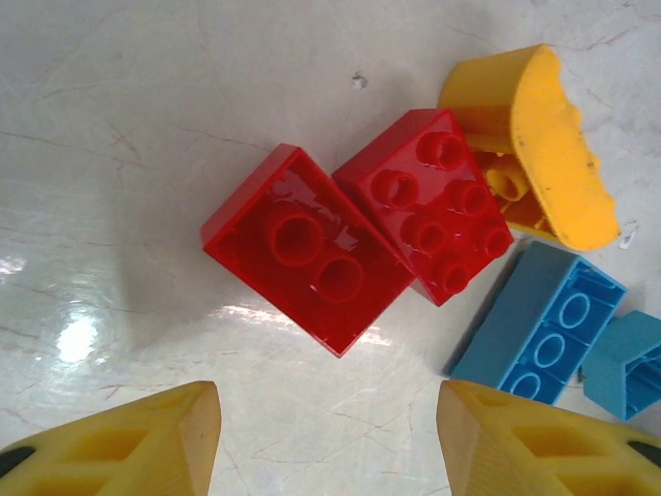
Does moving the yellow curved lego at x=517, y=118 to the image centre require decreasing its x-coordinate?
Yes
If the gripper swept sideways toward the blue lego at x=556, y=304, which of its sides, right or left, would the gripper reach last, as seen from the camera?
Right
